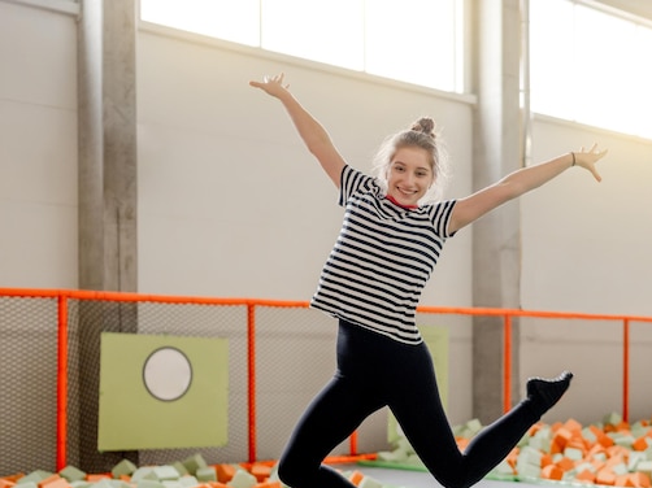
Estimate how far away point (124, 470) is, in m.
5.586
